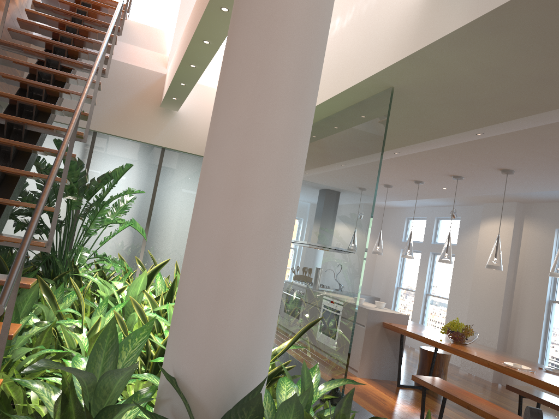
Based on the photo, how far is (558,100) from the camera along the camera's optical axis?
228 centimetres

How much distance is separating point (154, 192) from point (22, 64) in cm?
228

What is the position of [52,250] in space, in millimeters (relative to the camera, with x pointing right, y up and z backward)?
(-1871, -335, -3984)

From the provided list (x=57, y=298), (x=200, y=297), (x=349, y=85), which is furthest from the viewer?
(x=57, y=298)

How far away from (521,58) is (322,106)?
1.28 m

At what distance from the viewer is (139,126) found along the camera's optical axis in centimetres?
543

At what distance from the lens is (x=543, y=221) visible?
6.95 meters

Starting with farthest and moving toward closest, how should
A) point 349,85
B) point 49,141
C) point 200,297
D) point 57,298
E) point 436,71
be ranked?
point 49,141 > point 57,298 > point 349,85 > point 436,71 > point 200,297

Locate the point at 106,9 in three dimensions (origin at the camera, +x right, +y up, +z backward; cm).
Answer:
(-179, 208, -501)

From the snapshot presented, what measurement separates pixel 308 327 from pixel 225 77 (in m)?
1.50

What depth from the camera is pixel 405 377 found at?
21.0 ft

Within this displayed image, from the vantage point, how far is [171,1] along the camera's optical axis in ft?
22.8

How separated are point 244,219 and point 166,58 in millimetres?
4837

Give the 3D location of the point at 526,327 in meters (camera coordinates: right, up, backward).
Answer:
(3.51, -1.67, -6.88)

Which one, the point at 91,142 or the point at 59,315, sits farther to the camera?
the point at 91,142

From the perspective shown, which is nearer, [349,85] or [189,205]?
[349,85]

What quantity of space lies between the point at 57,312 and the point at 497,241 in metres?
3.95

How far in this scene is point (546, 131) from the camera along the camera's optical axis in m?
3.49

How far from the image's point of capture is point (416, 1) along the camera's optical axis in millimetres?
2118

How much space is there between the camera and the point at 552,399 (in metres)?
4.78

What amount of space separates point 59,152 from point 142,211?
3.59 meters

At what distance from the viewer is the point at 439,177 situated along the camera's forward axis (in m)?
5.67

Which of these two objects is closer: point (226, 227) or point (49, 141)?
point (226, 227)
